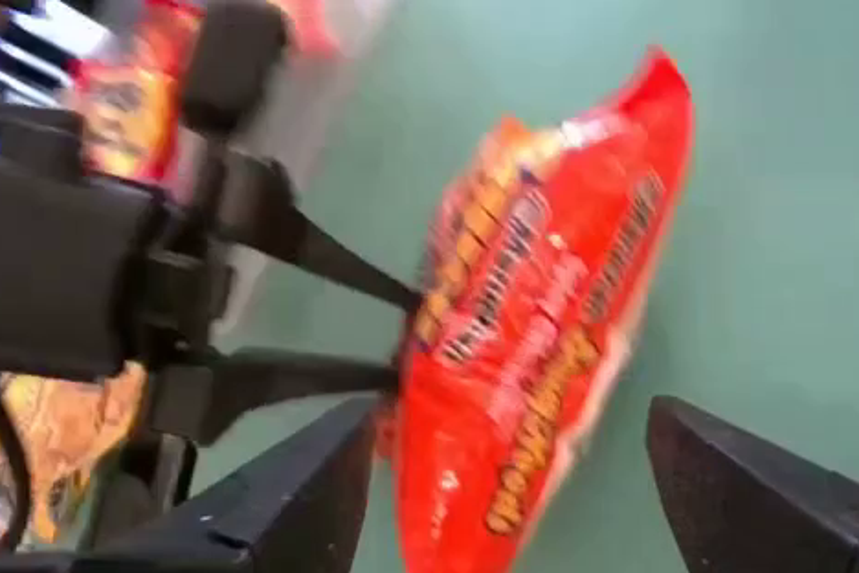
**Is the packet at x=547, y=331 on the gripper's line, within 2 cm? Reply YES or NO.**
YES

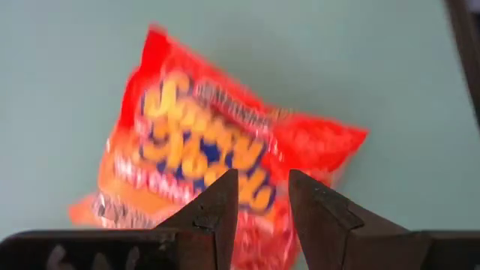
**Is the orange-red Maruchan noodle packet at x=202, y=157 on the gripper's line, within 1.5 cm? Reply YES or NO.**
NO

